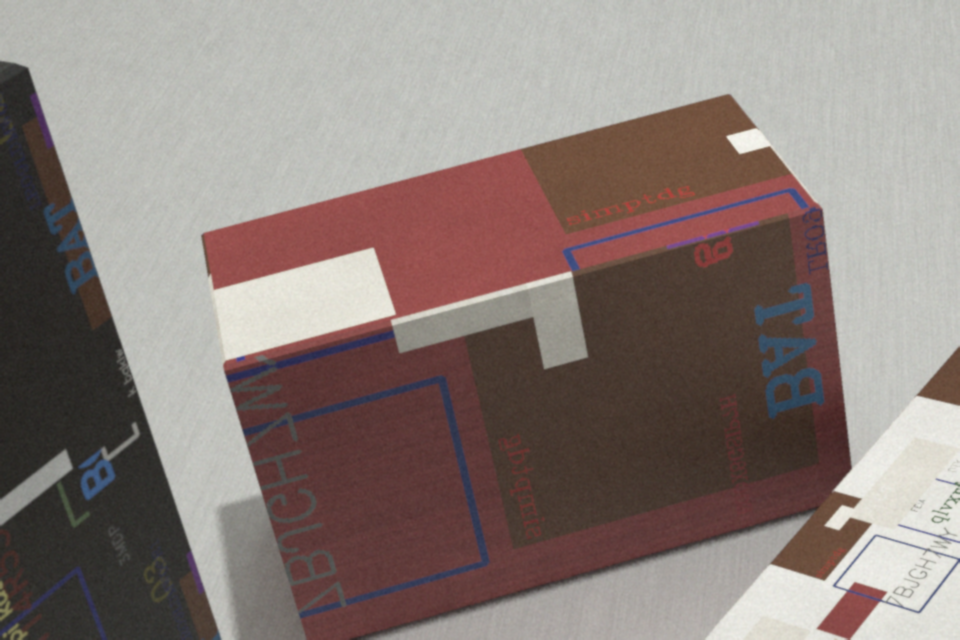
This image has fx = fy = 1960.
the box seen at (532, 365) z distance from camera:
40cm.
the point at (446, 267) depth from viewpoint:
41cm.
the point at (939, 415) camera depth:
42cm.
closer to viewer the point at (63, 520) vs the point at (692, 533):
The point at (63, 520).
deeper object, the point at (316, 173) vs the point at (591, 550):
The point at (316, 173).
range to the point at (840, 565):
38cm.
